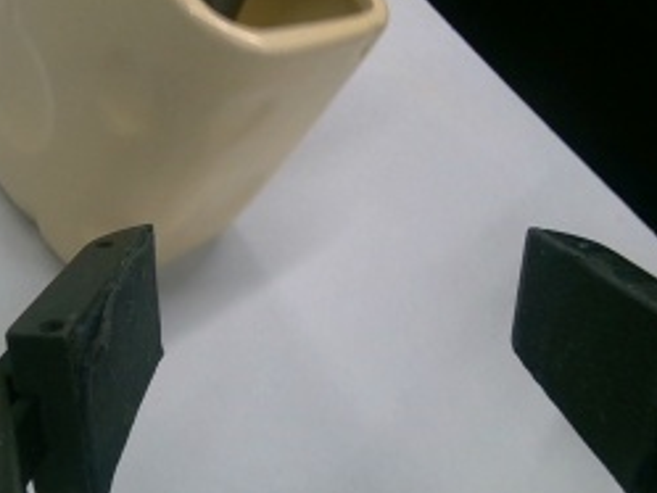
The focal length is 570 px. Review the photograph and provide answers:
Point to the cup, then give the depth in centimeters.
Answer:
(156, 88), 12.9 centimeters

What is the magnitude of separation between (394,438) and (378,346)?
0.134 ft

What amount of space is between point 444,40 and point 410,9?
39 millimetres

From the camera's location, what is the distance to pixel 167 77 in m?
0.126

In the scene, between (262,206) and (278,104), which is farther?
(262,206)

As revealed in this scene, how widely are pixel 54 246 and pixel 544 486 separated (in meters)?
0.231

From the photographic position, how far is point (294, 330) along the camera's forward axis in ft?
0.761

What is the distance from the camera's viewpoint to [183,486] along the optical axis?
17.2 centimetres

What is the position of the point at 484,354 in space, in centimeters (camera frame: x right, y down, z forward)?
(7.7, 5.4, 29.2)

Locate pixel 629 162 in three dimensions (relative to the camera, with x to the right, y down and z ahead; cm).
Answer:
(55.4, -15.6, 111.2)

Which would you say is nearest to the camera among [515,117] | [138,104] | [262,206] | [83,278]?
[83,278]

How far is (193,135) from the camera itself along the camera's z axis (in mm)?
137

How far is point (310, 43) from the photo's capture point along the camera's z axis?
135 mm

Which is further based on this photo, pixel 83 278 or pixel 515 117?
pixel 515 117

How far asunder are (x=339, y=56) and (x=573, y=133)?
1112 millimetres

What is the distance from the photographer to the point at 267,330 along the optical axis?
22.4 centimetres

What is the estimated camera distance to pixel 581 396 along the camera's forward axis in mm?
90

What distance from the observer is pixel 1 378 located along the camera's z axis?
2.64 inches
